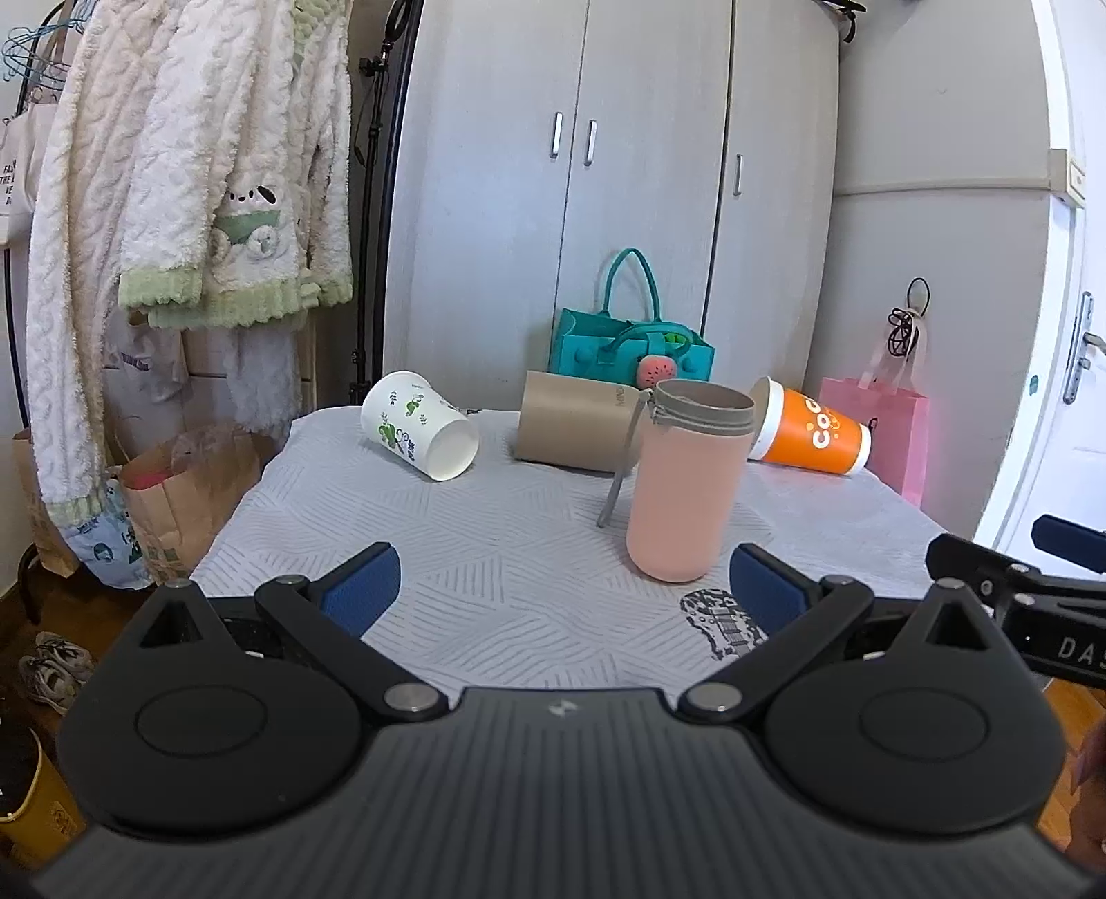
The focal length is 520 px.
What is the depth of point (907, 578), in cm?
30.9
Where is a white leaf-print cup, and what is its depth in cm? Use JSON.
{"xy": [419, 434], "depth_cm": 36.4}
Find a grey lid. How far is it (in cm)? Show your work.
Position in the image: (705, 421)
Opposite edges: (653, 399), (755, 414)
Apparent size = sqrt((755 - 653)**2 + (414 - 399)**2) = 103 px
Actual size ~ 5.5 cm
Depth = focal length * actual size / apparent size = 520 * 5.5 / 103 = 27.8 cm
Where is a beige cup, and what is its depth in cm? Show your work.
Position in the image: (578, 431)
Opposite edges: (519, 413), (628, 432)
Apparent size = sqrt((628 - 519)**2 + (432 - 413)**2) = 111 px
Actual size ~ 8.7 cm
Depth = focal length * actual size / apparent size = 520 * 8.7 / 111 = 40.8 cm
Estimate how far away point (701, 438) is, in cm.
25.7
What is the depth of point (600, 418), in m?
0.404
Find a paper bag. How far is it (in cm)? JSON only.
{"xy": [187, 498], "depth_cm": 75.1}
